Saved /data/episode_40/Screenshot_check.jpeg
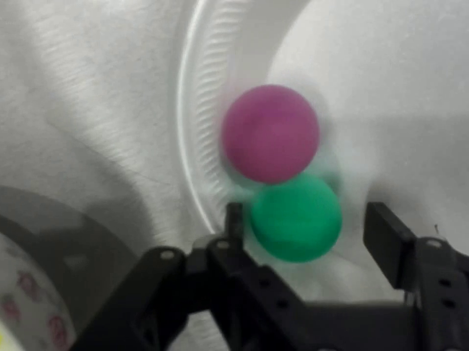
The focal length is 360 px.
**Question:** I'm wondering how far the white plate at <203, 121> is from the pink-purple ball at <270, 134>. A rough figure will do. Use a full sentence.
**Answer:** The vector from the pink-purple ball at <270, 134> to the white plate at <203, 121> has a length of 4 centimeters.

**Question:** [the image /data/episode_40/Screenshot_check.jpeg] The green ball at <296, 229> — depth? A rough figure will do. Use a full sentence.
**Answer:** The estimated depth of the green ball at <296, 229> from the camera is 15 centimeters.

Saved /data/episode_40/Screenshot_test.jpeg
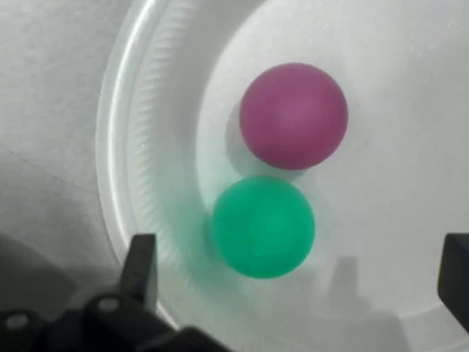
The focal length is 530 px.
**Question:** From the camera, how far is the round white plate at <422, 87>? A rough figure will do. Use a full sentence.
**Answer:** The z-distance from the camera to the round white plate at <422, 87> is 23 centimeters.

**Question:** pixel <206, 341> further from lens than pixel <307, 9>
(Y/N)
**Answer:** N

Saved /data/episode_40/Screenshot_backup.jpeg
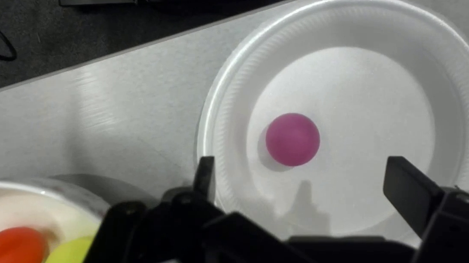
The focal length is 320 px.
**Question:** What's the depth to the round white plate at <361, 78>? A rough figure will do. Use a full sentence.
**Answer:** Relative to the camera, the round white plate at <361, 78> sits at a depth of 25 centimeters.

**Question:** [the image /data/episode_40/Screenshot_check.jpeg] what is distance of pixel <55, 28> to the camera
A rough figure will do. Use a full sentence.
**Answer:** The estimated depth of pixel <55, 28> from the camera is 17 centimeters.

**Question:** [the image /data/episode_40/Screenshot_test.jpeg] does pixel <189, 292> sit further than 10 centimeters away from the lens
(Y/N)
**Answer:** Y

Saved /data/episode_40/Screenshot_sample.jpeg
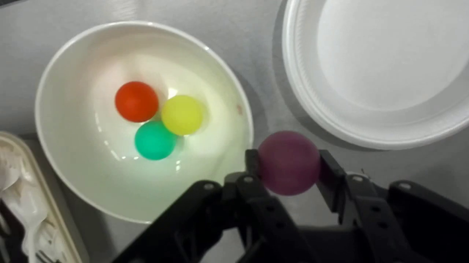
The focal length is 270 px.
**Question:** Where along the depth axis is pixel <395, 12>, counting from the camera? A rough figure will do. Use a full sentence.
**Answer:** Seen from the camera, pixel <395, 12> lies at a depth of 26 centimeters.

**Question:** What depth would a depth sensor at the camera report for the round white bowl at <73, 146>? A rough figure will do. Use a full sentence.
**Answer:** From the lens, the round white bowl at <73, 146> is about 25 centimeters away.

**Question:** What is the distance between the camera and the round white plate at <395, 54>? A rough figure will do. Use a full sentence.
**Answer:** The depth of the round white plate at <395, 54> is 27 centimeters.

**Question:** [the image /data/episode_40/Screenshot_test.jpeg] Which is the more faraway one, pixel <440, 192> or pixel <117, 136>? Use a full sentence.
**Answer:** Comparing how far pixel <440, 192> and pixel <117, 136> are from the camera, the farther is pixel <440, 192>.

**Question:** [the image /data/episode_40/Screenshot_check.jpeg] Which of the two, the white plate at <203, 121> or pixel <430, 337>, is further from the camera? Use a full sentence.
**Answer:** Of the white plate at <203, 121> and pixel <430, 337>, the one farther from the camera is the white plate at <203, 121>.

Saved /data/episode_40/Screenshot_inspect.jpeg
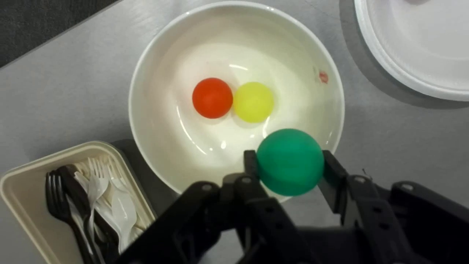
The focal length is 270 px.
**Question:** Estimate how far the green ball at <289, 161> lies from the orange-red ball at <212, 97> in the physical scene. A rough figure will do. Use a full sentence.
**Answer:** The 3D distance between the orange-red ball at <212, 97> and the green ball at <289, 161> comes to 12 centimeters.

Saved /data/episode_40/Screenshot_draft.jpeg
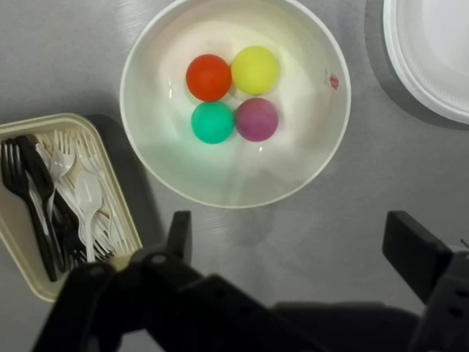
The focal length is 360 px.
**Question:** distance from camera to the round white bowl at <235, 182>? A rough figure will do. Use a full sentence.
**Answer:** The z-distance from the camera to the round white bowl at <235, 182> is 34 centimeters.

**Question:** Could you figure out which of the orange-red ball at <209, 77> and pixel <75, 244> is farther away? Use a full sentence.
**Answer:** Of the two, the orange-red ball at <209, 77> and pixel <75, 244>, the farther is pixel <75, 244>.

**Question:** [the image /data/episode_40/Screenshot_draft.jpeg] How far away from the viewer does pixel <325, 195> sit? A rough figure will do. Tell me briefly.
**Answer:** Looking through the camera, pixel <325, 195> is about 40 centimeters away.

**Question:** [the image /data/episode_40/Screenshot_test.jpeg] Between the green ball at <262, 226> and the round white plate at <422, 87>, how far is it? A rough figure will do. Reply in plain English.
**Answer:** Straight-line distance, the round white plate at <422, 87> to the green ball at <262, 226>: 9 centimeters.

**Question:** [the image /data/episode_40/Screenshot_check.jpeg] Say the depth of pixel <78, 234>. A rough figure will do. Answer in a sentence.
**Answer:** The distance between the camera and pixel <78, 234> comes out to 19 centimeters.

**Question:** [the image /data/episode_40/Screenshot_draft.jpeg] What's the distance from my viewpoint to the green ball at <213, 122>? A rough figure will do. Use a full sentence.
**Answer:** By my estimate, the green ball at <213, 122> is 32 centimeters from the camera.

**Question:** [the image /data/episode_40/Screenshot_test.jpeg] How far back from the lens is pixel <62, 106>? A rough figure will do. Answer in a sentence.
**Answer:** The distance between the camera and pixel <62, 106> comes out to 21 centimeters.

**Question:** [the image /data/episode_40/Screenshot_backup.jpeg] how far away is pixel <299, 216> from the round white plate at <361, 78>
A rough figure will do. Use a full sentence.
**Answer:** The vector from the round white plate at <361, 78> to pixel <299, 216> has a length of 13 centimeters.

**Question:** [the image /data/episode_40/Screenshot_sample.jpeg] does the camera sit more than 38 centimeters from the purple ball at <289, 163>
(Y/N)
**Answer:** N

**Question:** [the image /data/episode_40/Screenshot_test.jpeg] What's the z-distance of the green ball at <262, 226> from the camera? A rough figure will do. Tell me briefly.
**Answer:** The green ball at <262, 226> sits 20 centimeters from the camera.

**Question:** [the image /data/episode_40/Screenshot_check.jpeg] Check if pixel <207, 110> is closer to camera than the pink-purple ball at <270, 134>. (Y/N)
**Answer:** N

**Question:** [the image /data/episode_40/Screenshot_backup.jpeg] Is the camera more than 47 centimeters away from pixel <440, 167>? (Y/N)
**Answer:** N

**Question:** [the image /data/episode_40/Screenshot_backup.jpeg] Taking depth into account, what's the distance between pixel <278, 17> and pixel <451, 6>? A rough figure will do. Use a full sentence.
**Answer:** Measured in 3D, the distance from pixel <278, 17> to pixel <451, 6> is 14 centimeters.

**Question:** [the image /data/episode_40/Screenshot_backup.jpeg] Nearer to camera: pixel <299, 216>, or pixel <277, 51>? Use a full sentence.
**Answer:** For pixel <299, 216> versus pixel <277, 51>, closer to the camera is pixel <277, 51>.

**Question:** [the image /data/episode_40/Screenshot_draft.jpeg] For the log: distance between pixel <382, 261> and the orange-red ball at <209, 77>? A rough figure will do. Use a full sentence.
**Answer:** Taking depth into account, pixel <382, 261> and the orange-red ball at <209, 77> are 30 centimeters apart.

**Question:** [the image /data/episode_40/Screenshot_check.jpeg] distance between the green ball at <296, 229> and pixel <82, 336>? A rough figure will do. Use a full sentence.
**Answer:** A straight line from the green ball at <296, 229> to pixel <82, 336> would be 9 centimeters long.

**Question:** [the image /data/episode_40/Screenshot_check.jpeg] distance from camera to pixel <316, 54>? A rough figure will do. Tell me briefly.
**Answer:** The distance from the camera to pixel <316, 54> is 16 centimeters.

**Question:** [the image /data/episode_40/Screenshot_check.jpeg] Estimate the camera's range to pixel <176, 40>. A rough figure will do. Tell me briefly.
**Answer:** The z-distance from the camera to pixel <176, 40> is 16 centimeters.

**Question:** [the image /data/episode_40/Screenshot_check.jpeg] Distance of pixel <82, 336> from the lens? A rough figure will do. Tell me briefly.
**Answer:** Pixel <82, 336> sits 8 centimeters from the camera.

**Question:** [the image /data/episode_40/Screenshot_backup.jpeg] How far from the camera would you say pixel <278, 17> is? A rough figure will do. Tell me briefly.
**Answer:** In camera coordinates, pixel <278, 17> has a depth of 23 centimeters.

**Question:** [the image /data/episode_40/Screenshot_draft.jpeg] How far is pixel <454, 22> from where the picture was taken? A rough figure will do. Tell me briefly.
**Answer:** Pixel <454, 22> sits 32 centimeters from the camera.

